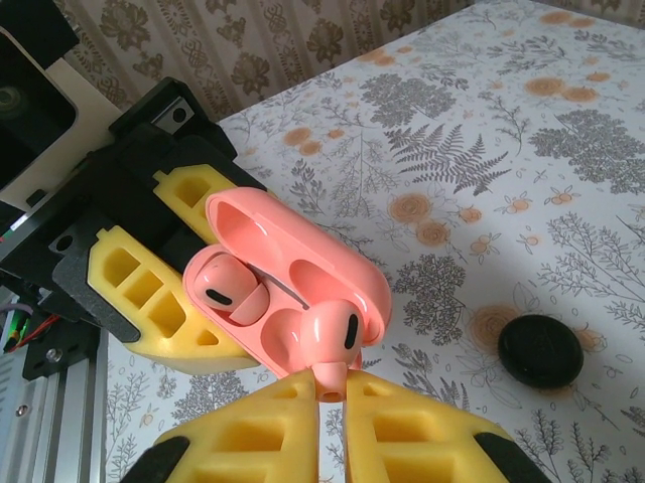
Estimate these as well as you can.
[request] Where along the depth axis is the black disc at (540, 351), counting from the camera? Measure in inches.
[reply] 9.7 inches
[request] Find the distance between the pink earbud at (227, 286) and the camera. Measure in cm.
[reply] 10.5 centimetres
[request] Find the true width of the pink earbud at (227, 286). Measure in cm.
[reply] 1.4 centimetres
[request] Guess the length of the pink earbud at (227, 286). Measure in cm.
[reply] 2.1 centimetres
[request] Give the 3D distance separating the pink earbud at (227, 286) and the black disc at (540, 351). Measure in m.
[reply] 0.223 metres
